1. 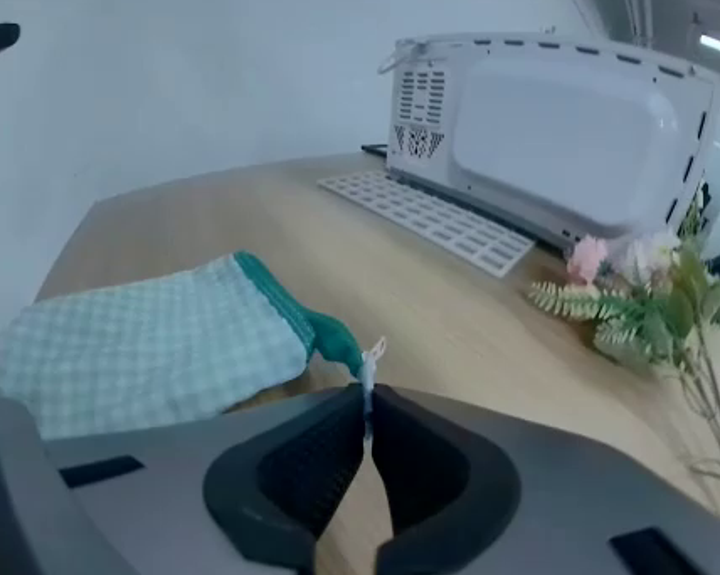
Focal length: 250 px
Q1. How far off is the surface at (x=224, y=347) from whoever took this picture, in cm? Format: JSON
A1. {"result_cm": 14.8}

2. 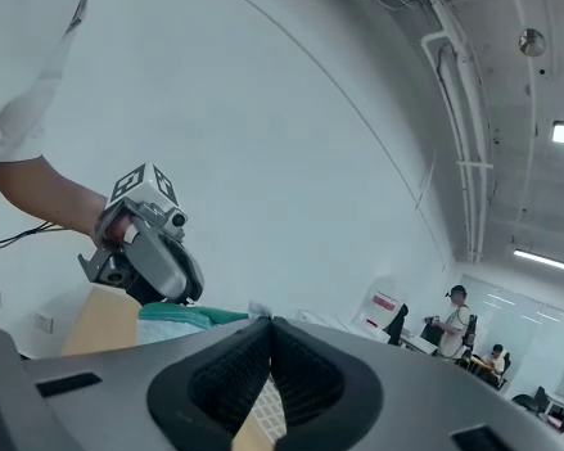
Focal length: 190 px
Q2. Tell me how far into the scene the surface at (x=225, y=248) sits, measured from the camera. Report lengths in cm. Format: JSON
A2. {"result_cm": 86.4}

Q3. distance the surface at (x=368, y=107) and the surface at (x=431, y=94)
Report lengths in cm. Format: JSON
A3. {"result_cm": 137.0}

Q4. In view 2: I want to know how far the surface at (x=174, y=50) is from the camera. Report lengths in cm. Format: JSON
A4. {"result_cm": 54.2}

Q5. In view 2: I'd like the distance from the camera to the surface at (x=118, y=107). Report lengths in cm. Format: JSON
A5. {"result_cm": 50.3}

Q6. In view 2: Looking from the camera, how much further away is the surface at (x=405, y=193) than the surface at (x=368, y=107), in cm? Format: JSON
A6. {"result_cm": 48.7}

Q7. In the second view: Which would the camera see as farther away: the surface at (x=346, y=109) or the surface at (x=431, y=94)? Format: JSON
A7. {"result": "surface at (x=431, y=94)"}

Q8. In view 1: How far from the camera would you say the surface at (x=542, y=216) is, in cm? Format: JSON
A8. {"result_cm": 27.1}

